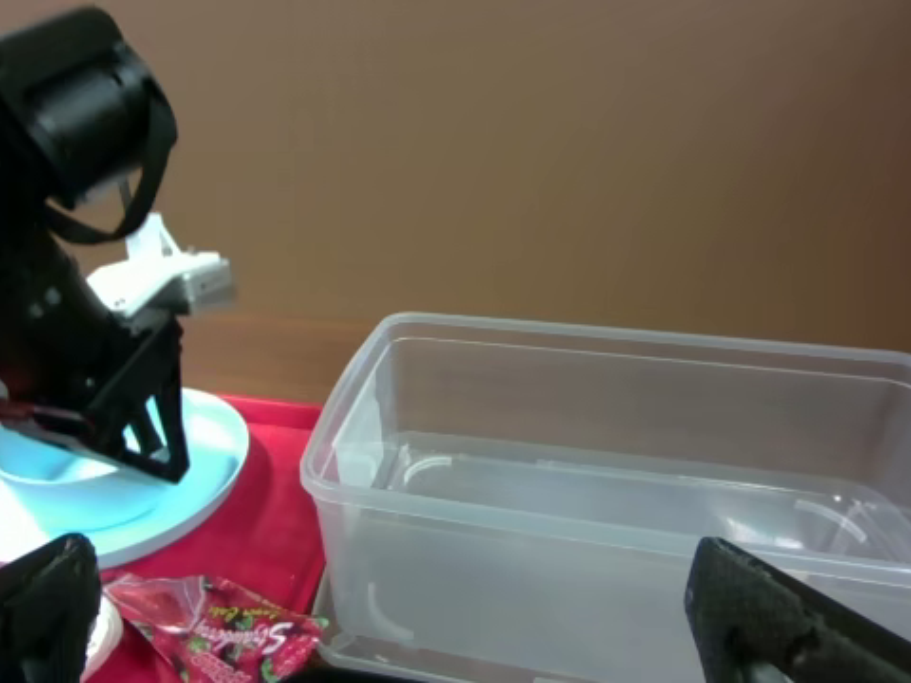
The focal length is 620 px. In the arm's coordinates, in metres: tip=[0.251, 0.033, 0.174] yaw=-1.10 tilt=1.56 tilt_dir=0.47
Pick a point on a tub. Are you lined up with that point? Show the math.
Tub: pixel (553, 551)
Going straight down, the gripper lands: below the picture
Gap right in the picture: about 0.061 m
Gap up in the picture: about 0.109 m
Picture right, in the arm's axes = (cos(yaw), sin(yaw)) = (cos(-1.10), sin(-1.10)) = (0.454, -0.891)
Picture up, in the arm's axes = (-sin(yaw), cos(yaw)) = (0.891, 0.454)
Move = gap right * picture right + gap up * picture up = 0.061 * (0.454, -0.891) + 0.109 * (0.891, 0.454) = (0.125, -0.005) m
New position = tip + move = (0.251, 0.033) + (0.125, -0.005) = (0.376, 0.028) m
Length of the move = sqrt(0.125^2 + (-0.005)^2) = 0.125 m
Lined up (within 0.02 m)? 0.125 >= 0.02, so no
